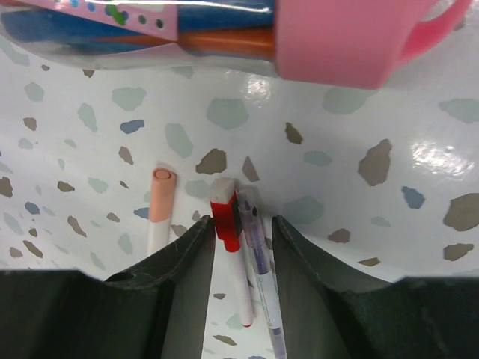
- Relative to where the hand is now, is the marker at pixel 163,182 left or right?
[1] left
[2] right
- 1
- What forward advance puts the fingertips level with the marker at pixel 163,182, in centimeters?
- 1.6 centimeters.
